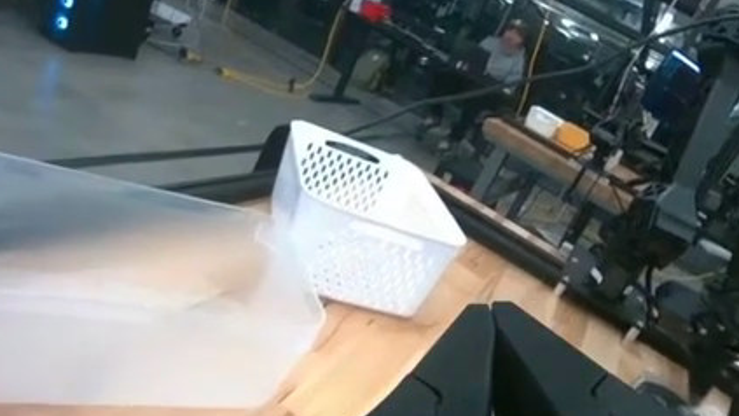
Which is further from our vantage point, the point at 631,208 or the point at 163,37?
the point at 163,37

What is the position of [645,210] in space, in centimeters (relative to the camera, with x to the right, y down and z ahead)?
(34.3, 0.3, 66.6)

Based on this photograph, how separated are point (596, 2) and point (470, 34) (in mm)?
983

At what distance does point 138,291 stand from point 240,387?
11.2 centimetres

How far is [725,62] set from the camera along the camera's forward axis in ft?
2.073

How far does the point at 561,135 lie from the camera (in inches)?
90.24

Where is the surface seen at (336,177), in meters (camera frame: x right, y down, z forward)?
(-0.033, -0.032, 0.622)

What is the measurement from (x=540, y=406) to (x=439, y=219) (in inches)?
18.28

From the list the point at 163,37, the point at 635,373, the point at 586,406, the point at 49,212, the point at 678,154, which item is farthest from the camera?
the point at 163,37

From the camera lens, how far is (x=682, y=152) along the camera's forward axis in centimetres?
66.3

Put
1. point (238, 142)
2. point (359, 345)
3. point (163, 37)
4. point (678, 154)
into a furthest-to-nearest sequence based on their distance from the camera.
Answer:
1. point (163, 37)
2. point (238, 142)
3. point (678, 154)
4. point (359, 345)

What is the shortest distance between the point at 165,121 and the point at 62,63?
2.286 ft

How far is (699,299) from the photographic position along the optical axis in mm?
538

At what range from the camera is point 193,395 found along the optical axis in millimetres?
316

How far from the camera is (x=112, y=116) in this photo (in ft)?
10.075

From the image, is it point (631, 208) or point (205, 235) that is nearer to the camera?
point (205, 235)

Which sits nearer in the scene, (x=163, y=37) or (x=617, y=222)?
(x=617, y=222)

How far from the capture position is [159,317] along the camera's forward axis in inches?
11.02

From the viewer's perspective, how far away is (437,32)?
4544 mm

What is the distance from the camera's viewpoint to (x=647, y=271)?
2.328ft

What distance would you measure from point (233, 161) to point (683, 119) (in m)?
2.724

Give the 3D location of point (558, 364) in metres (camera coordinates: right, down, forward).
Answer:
(0.026, 0.021, 0.073)

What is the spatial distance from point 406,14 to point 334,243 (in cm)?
444.7
